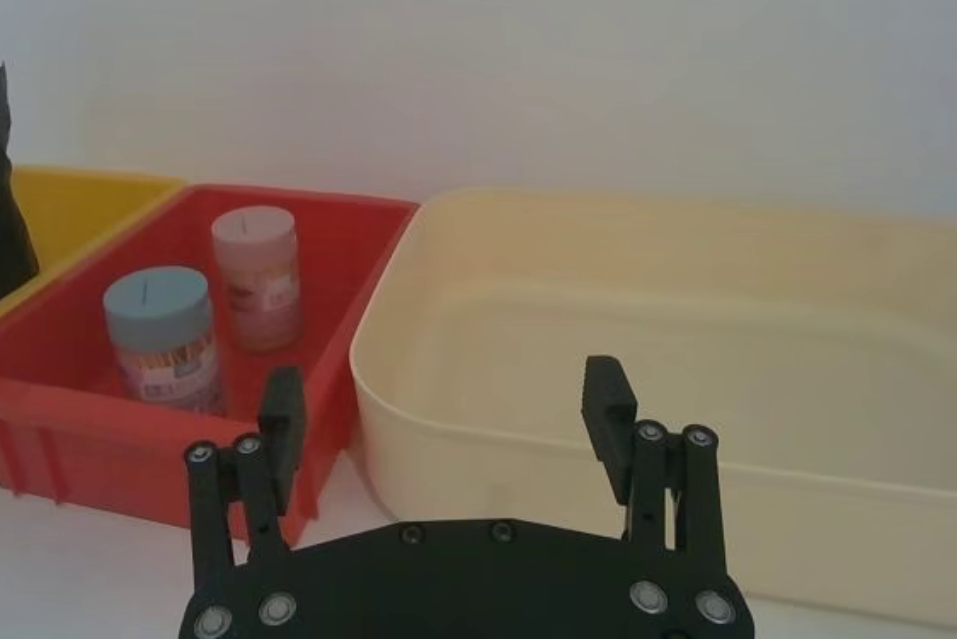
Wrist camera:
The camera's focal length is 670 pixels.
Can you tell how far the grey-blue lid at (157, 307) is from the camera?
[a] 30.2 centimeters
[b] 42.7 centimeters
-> [a]
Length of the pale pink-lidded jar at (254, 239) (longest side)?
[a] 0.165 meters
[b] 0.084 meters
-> [b]
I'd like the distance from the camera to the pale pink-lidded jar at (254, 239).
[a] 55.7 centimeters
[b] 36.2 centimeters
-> [b]
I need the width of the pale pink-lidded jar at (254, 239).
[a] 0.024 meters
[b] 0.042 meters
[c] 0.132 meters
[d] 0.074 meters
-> [b]
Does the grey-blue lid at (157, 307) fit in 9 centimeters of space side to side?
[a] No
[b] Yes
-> [b]
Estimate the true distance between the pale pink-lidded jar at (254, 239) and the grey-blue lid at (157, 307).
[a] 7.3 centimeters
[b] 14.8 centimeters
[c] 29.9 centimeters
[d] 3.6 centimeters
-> [a]
